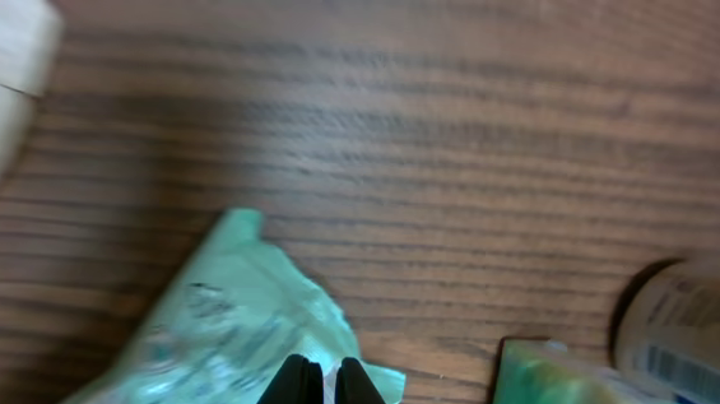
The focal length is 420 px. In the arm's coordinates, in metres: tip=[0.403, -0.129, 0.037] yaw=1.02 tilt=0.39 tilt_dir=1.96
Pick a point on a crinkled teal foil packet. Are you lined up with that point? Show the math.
Crinkled teal foil packet: at (244, 314)
Spot straight below the gripper: (305, 345)
Gap right in the image ≈ -0.017 m
Gap up in the image ≈ 0.010 m
Image right, in the arm's axes = (cos(yaw), sin(yaw)) = (cos(1.02), sin(1.02)) = (0.523, 0.852)
Image up, in the arm's axes = (-sin(yaw), cos(yaw)) = (-0.852, 0.523)
Move = gap right × image right + gap up × image up = -0.017 × (0.523, 0.852) + 0.010 × (-0.852, 0.523) = (-0.017, -0.009) m
Goal = tip + move = (0.403, -0.129) + (-0.017, -0.009) = (0.386, -0.138) m
Distance to move = √((-0.017)² + (-0.009)²) = 0.019 m
Lined up (within 0.02 m)? 0.019 < 0.02, so yes
